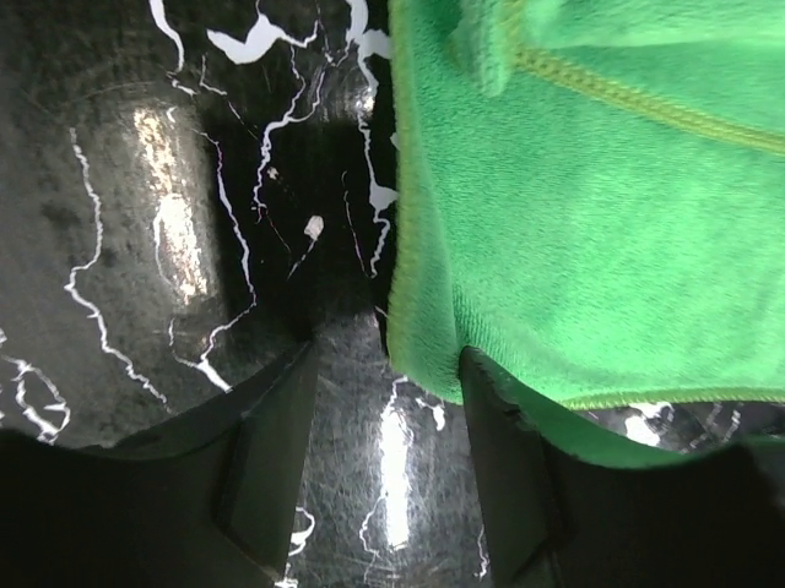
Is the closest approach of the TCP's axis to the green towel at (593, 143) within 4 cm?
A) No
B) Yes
A
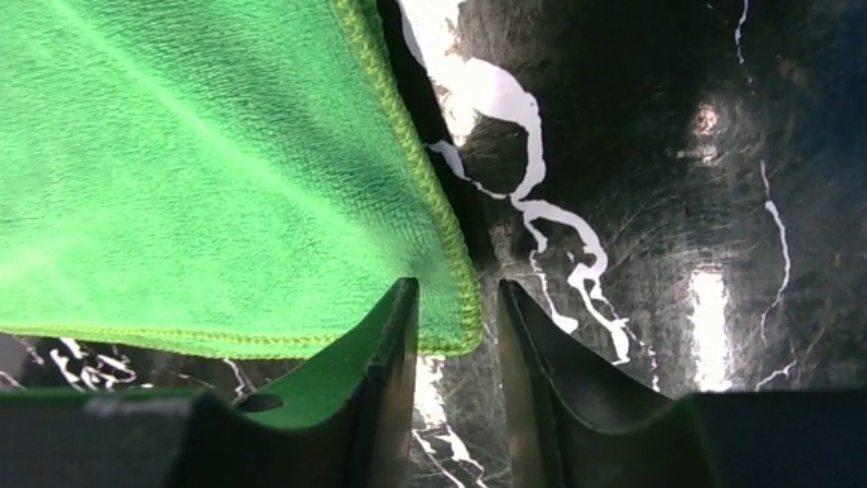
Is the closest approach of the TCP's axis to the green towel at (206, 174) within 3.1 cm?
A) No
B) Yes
A
